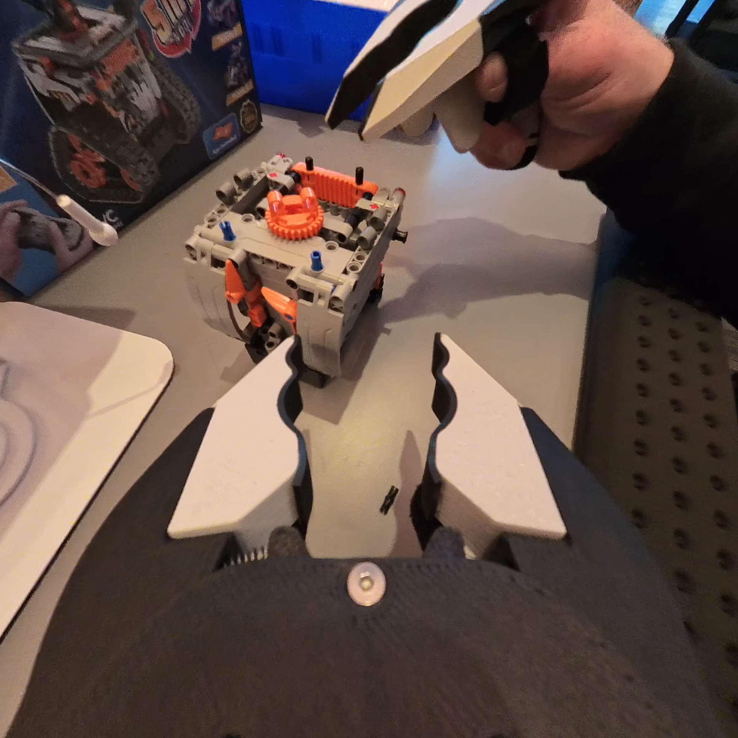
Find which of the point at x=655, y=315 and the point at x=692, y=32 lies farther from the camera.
point at x=692, y=32
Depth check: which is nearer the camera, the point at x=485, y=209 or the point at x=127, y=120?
point at x=127, y=120
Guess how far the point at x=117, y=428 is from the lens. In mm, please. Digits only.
201
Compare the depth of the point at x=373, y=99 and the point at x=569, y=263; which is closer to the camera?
point at x=373, y=99
